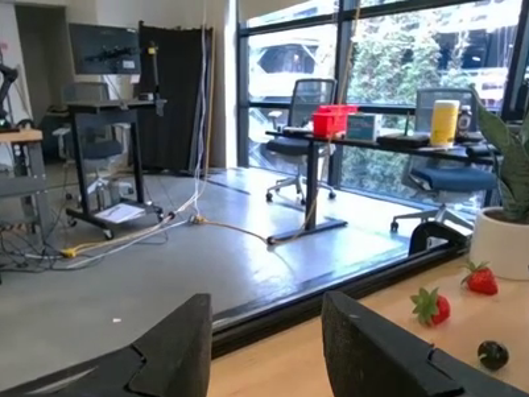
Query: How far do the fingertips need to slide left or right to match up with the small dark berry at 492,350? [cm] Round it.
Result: right: 23 centimeters
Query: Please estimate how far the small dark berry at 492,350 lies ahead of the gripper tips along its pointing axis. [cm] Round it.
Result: ~24 centimeters
